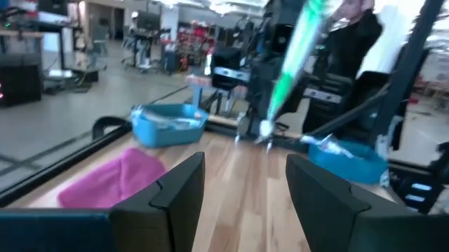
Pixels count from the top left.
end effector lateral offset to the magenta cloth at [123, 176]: Left 21.4 cm.
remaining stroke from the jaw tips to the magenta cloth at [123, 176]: 29.1 cm.
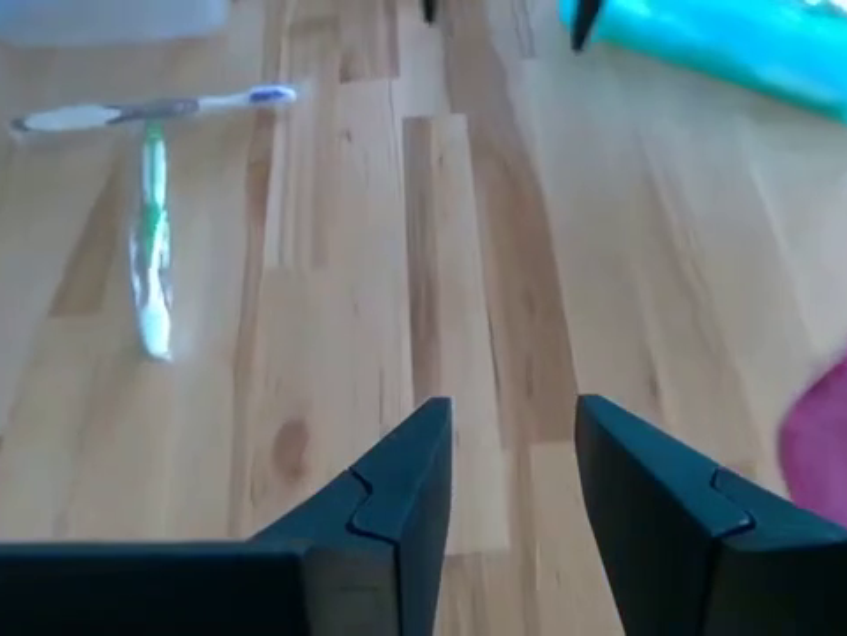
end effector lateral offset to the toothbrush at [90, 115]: Left 27.8 cm.
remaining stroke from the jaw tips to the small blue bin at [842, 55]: 28.5 cm.
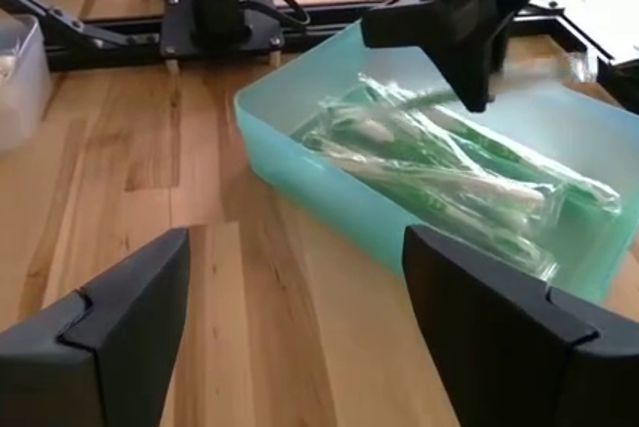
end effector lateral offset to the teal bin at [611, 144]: Right 24.0 cm.
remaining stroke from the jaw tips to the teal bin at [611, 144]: 23.1 cm.
